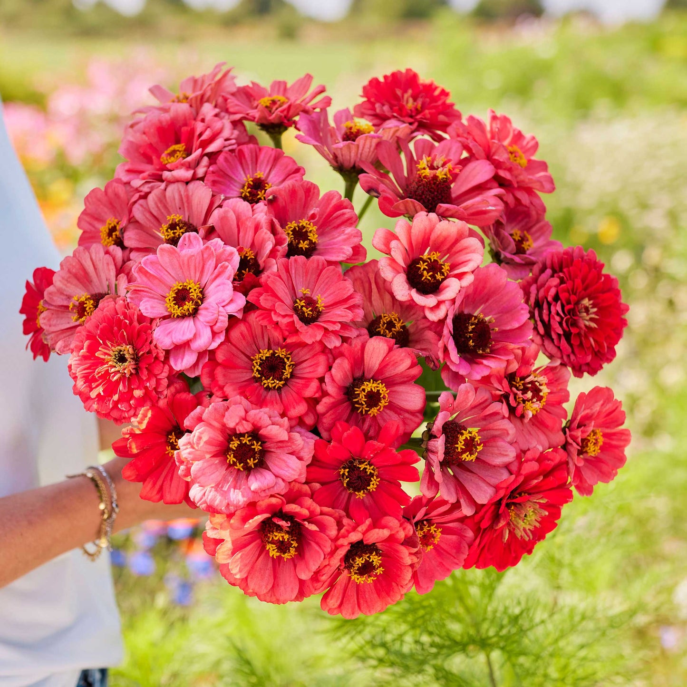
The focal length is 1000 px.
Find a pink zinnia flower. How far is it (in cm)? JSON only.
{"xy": [189, 297], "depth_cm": 49.9}
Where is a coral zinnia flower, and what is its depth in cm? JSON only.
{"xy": [433, 183], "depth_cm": 54.7}
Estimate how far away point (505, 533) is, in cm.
53.5
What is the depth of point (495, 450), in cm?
51.9
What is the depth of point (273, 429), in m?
0.479
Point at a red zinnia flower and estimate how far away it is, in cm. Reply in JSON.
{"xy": [575, 309], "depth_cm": 54.3}
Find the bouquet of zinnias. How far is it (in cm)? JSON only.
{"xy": [339, 337], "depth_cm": 50.0}
